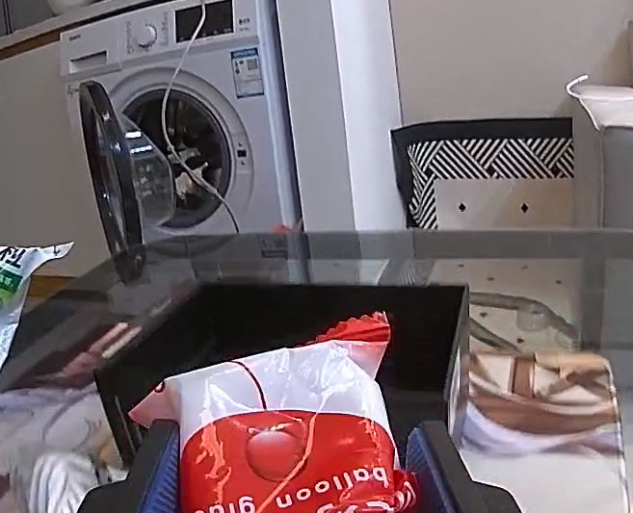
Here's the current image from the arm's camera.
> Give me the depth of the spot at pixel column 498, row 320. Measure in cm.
Roughly 46.7 cm
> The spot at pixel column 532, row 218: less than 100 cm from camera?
No
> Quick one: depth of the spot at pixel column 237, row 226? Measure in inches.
Roughly 55.2 in
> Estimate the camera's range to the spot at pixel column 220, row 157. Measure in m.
Roughly 1.373 m
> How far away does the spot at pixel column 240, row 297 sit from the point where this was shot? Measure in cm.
Roughly 38.0 cm
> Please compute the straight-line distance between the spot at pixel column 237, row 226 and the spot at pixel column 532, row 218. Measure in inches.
Roughly 35.5 in
